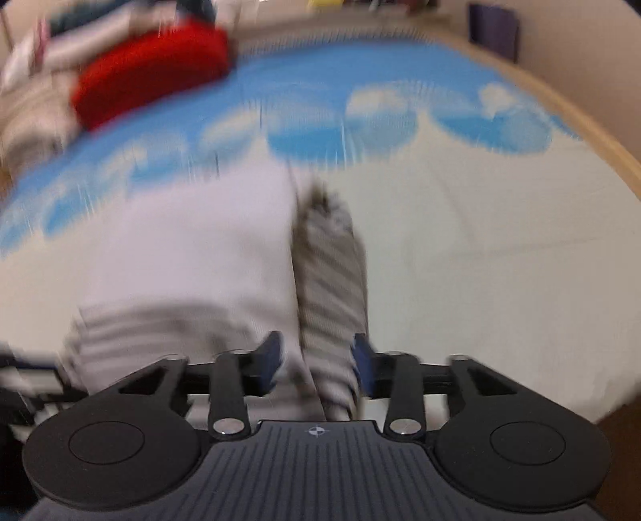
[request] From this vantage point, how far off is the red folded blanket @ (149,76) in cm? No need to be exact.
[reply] I'd say 68 cm.
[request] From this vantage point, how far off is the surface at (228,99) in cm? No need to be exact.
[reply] I'd say 63 cm.
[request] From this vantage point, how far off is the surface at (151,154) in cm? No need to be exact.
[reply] I'd say 52 cm.
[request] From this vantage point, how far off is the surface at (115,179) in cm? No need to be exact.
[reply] I'd say 49 cm.
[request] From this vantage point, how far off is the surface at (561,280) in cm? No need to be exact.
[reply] I'd say 23 cm.
